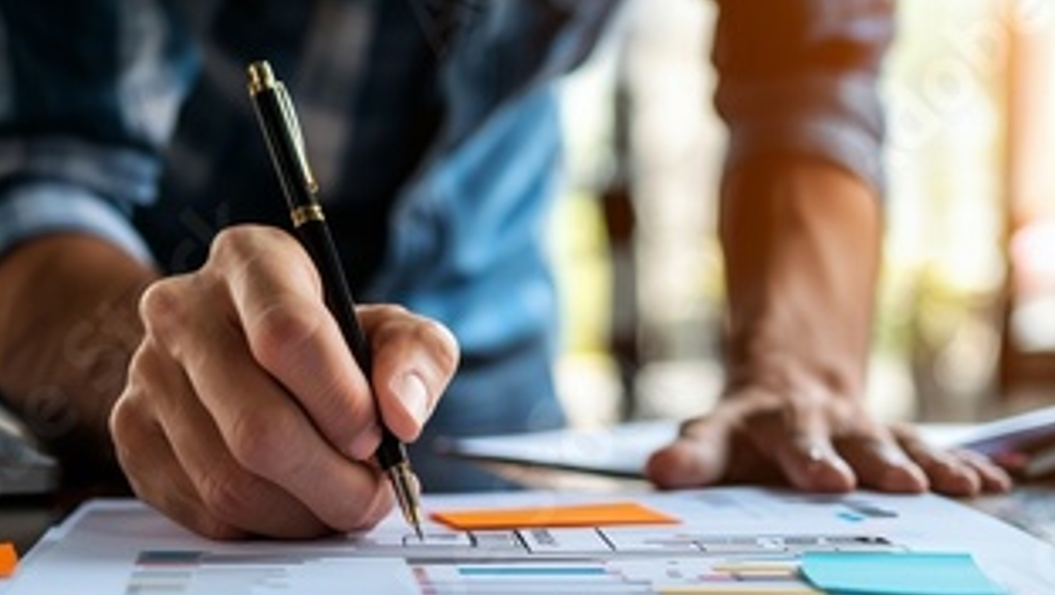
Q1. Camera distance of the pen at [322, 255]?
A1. Roughly 0.58 metres.

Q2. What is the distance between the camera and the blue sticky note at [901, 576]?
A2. Roughly 0.51 metres.

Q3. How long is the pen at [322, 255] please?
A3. Roughly 0.12 metres.

